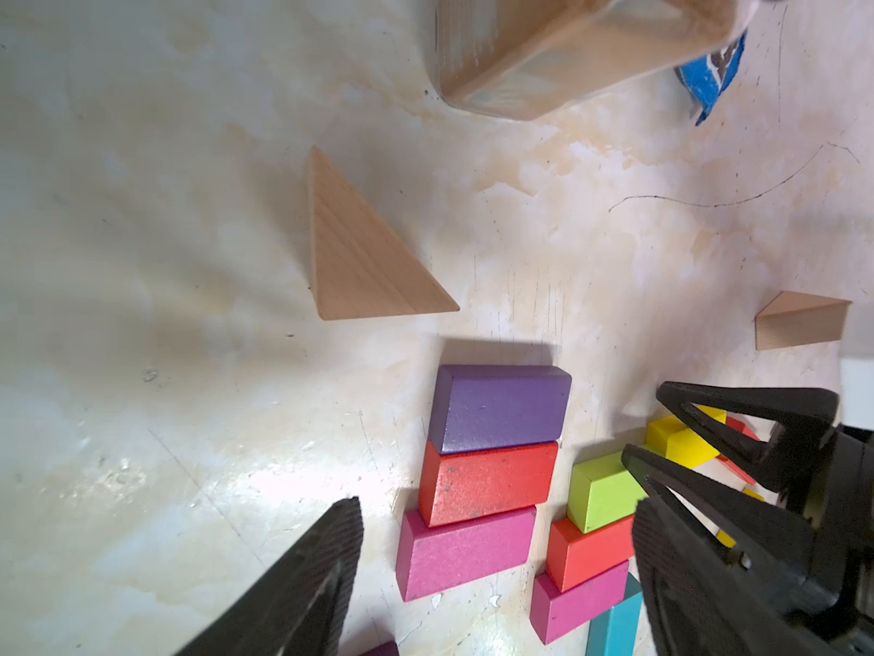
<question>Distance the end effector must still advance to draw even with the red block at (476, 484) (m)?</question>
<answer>Close to 0.045 m.</answer>
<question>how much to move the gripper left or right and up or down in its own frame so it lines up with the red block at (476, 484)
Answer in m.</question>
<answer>To center the red block at (476, 484) on the tool axis, the gripper moves 0.006 m to the left and 0.041 m down.</answer>
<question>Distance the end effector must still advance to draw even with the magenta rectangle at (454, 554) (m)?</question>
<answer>Close to 0.033 m.</answer>
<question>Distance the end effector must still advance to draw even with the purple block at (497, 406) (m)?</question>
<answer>Close to 0.056 m.</answer>
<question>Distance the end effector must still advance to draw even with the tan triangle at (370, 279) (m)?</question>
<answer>Close to 0.032 m.</answer>
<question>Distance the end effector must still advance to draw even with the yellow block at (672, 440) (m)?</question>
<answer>Close to 0.105 m.</answer>
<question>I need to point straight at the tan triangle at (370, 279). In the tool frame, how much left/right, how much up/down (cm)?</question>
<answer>The in-plane displacement from the gripper axis to the tan triangle at (370, 279) amounts to 3.3 cm to the left and 5.1 cm up.</answer>
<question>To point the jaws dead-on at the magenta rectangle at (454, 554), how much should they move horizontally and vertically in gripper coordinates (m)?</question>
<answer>It's 0.016 m to the left and 0.066 m down in the gripper's frame.</answer>
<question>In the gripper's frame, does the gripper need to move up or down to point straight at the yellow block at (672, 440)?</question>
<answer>To aim directly at the yellow block at (672, 440), the end effector must shift, in its own frame, down.</answer>
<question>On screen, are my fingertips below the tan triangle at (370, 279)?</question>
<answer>Yes.</answer>
